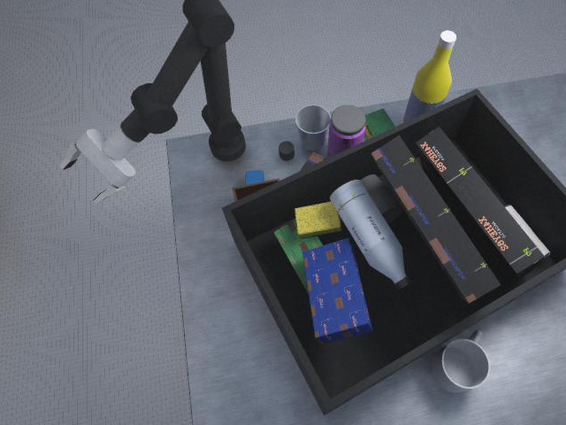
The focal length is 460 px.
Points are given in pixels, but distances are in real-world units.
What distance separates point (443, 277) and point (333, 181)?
31.0 centimetres

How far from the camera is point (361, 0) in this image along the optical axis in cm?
238.8

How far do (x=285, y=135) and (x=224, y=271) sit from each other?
374 millimetres

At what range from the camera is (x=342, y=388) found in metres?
0.883

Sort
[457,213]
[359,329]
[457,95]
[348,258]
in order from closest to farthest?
[359,329] < [348,258] < [457,213] < [457,95]

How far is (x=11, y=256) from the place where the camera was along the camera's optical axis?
6.069ft

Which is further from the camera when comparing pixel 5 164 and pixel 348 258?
pixel 5 164

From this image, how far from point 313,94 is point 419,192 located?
1473 mm

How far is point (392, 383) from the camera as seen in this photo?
884 mm

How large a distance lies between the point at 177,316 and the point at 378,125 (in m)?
1.041

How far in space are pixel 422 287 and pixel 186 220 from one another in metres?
0.539

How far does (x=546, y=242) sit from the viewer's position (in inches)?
37.97

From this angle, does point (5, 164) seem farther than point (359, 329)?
Yes

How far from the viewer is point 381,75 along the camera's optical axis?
2.163 metres

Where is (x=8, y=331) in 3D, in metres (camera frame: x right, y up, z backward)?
(-0.974, -0.424, -1.722)

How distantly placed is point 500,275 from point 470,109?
0.369 m

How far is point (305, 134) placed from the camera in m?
1.053

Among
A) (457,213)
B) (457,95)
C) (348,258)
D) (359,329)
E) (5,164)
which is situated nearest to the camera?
(359,329)

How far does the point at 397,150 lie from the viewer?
0.775 metres

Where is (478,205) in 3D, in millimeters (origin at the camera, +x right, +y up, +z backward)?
(356, 12, -825)

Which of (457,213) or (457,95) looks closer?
(457,213)

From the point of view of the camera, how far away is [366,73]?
2.171 m

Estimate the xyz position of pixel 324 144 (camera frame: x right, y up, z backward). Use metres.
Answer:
(0.102, 0.166, -1.132)
